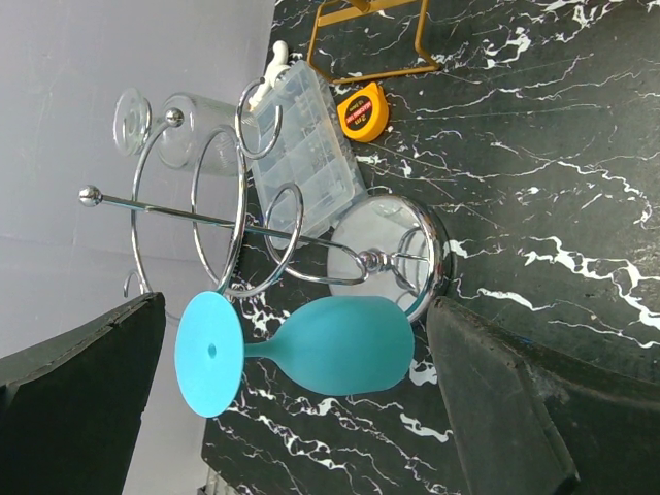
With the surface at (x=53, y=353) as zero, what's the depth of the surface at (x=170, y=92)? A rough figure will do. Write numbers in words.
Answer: Forty-nine centimetres
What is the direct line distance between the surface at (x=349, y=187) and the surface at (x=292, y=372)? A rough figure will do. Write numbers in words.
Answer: Twenty-three centimetres
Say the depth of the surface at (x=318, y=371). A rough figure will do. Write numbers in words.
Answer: Thirty-one centimetres
